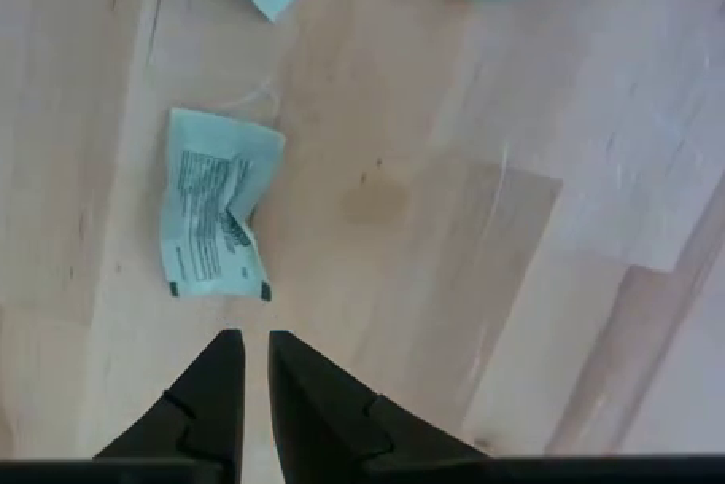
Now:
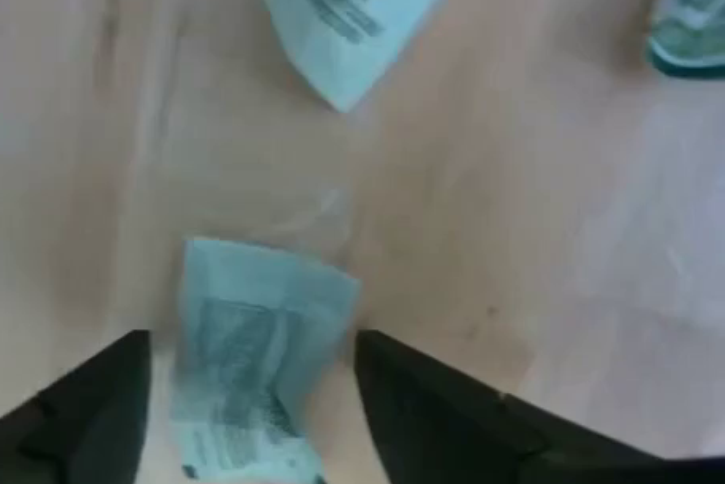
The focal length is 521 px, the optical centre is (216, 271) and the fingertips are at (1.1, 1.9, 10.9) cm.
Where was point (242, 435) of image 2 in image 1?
[208, 244]
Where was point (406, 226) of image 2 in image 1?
[316, 101]
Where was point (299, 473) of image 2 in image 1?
[250, 283]
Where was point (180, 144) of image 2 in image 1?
[165, 47]
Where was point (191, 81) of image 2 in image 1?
[173, 8]
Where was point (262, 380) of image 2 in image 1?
[221, 205]
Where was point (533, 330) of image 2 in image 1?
[407, 177]
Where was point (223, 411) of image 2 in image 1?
[195, 228]
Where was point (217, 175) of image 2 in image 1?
[190, 67]
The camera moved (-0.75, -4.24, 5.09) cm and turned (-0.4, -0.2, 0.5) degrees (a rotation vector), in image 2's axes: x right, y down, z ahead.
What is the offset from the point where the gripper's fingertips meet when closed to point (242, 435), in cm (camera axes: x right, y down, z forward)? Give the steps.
Same point in image 1: (208, 244)
Lens distortion: small
With the camera's turn undone = (208, 244) rotated by (0.4, 0.2, -0.5) degrees = (210, 240)
Disparity in y = 240 - 435 = -195 px
Pixels from centre = 240 - 271 = -31 px
Depth = (focal length × move down - pixels from centre × move ahead) / disparity = (521 × (-4.24) - (-31) × 5.09) / (-195) = (-2209.04 - (-157.79)) / (-195) = -2051.25 / (-195) = 10.5 cm
Right of the camera = (x - centre x) × depth / focal length = (242 - 216) × 10.5 / 521 = 0.5 cm
Down from the camera = (y - centre y) × depth / focal length = (435 - 271) × 10.5 / 521 = 3.3 cm
Offset = (right, down, depth) - fingertips = (0.5, 3.3, 10.5) - (1.1, 1.9, 10.9) = (-0.6, 1.4, -0.4) cm
Between the fingers? maybe
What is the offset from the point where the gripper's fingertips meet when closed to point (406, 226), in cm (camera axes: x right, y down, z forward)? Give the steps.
Same point in image 1: (316, 101)
Lens distortion: small
With the camera's turn undone = (316, 101) rotated by (0.4, 0.2, -0.5) degrees = (317, 96)
Disparity in y = 96 - 226 = -130 px
Pixels from centre = 96 - 271 = -175 px
Depth = (focal length × move down - pixels from centre × move ahead) / disparity = (521 × (-4.24) - (-175) × 5.09) / (-130) = (-2209.04 - (-890.75)) / (-130) = -1318.29 / (-130) = 10.1 cm
Right of the camera = (x - centre x) × depth / focal length = (406 - 216) × 10.1 / 521 = 3.7 cm
Down from the camera = (y - centre y) × depth / focal length = (226 - 271) × 10.1 / 521 = -0.9 cm
Offset = (right, down, depth) - fingertips = (3.7, -0.9, 10.1) - (1.1, 1.9, 10.9) = (2.6, -2.8, -0.8) cm
Between the fingers? no
